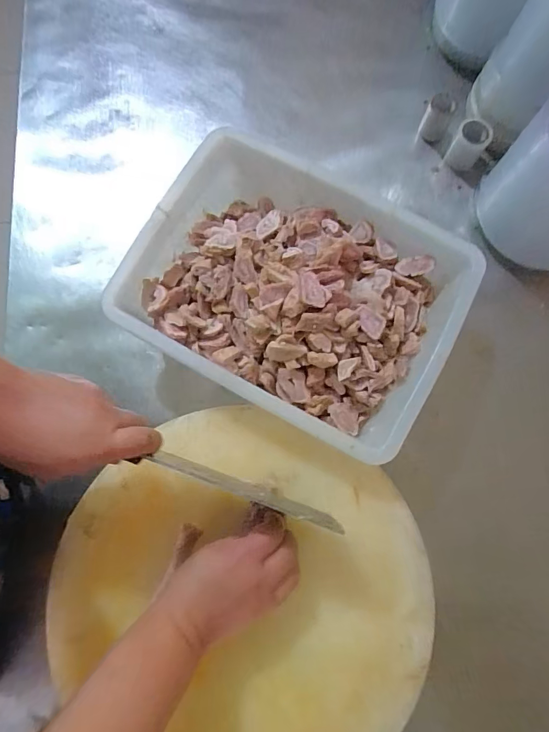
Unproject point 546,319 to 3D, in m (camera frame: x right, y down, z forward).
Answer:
(0.385, -0.066, 0.593)

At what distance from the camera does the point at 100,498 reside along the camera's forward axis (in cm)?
47.2

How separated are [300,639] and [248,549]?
14.0cm

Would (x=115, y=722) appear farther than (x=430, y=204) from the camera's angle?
No

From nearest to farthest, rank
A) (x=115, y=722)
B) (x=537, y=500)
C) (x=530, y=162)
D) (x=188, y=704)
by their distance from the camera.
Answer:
1. (x=115, y=722)
2. (x=188, y=704)
3. (x=530, y=162)
4. (x=537, y=500)

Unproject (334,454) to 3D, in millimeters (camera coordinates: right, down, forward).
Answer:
(71, 104, 493)

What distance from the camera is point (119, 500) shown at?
0.474 metres

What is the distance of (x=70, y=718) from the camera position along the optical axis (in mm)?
293

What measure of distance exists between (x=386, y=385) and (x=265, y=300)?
0.577ft

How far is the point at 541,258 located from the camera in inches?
23.48

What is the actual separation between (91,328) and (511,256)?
60.6cm

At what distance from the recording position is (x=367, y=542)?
0.465m

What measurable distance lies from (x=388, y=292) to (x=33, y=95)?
597mm

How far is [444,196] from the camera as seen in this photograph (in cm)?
62.5

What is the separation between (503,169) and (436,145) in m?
0.123

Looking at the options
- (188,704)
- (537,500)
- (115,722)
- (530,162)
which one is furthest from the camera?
(537,500)

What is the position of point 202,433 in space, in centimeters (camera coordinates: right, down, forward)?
(-8.4, 7.9, 48.6)

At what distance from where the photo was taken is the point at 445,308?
503mm

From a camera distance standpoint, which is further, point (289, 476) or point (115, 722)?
point (289, 476)

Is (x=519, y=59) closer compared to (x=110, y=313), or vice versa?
(x=110, y=313)

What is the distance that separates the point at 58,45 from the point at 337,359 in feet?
2.203

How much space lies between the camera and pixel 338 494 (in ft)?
1.565

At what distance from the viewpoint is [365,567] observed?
0.458 metres
